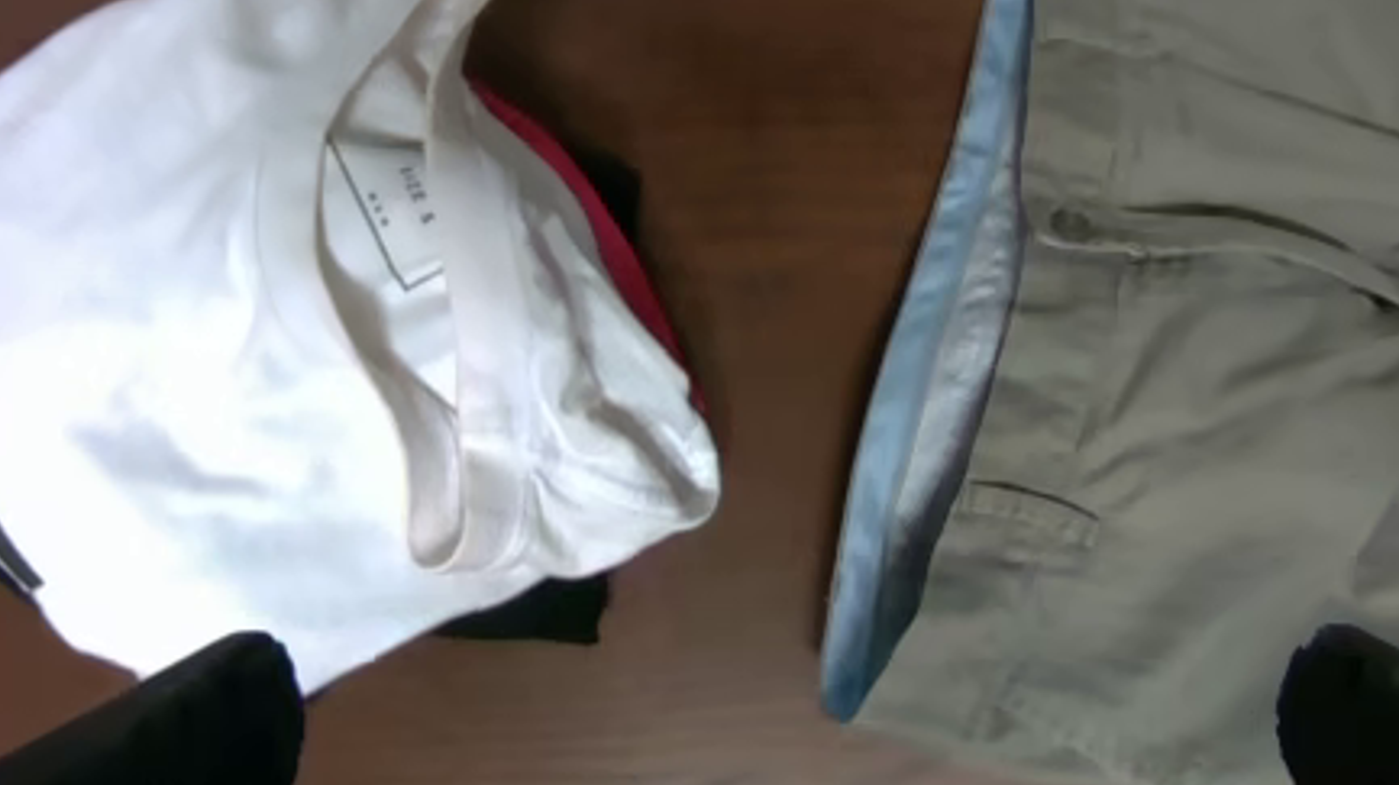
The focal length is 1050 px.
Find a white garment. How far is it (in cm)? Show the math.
Pixel: (289, 444)
Endpoints: (128, 1), (394, 643)
Span in pixels = √((394 - 128)² + (643 - 1)²) = 695 px
Real span ≈ 20.1 cm
Depth = focal length · real span / span in pixels = 1050 · 20.1 / 695 = 30.4 cm
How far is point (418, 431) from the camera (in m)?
0.29
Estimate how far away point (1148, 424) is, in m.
0.41
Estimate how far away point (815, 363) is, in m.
0.42
